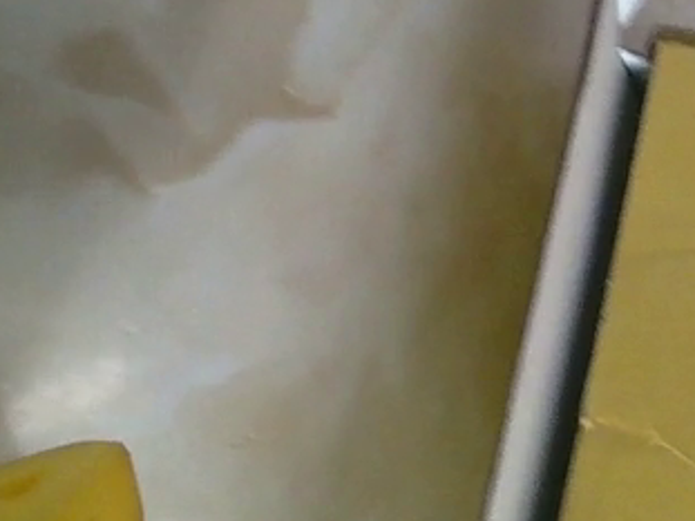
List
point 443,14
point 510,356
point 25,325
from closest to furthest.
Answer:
point 25,325, point 443,14, point 510,356

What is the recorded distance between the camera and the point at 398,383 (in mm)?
159

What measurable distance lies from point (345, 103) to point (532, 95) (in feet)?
0.201

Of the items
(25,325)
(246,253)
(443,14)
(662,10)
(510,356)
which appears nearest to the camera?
(25,325)

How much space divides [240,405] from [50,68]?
55 mm

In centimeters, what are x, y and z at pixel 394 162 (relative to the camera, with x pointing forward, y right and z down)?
(14.6, 0.8, -1.6)

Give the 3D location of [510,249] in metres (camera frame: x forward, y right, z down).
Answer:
(0.184, 0.034, -0.002)

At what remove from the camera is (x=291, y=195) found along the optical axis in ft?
0.420

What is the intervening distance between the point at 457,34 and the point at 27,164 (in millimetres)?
84

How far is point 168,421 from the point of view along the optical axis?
0.118 meters

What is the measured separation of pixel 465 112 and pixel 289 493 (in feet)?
0.237

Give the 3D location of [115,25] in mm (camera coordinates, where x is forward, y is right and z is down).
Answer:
(100, -26, -26)

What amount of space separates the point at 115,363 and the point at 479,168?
8.4cm

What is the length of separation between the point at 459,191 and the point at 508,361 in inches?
1.86

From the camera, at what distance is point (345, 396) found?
147mm

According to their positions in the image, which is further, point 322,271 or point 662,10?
point 662,10

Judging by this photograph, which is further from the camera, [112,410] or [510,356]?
[510,356]

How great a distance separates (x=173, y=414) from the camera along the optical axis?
118mm

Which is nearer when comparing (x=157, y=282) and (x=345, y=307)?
(x=157, y=282)

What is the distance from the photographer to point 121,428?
113 mm

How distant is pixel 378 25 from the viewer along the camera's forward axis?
0.445 ft

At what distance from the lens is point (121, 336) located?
0.110 m

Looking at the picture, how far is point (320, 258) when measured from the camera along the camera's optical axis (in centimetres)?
13.6
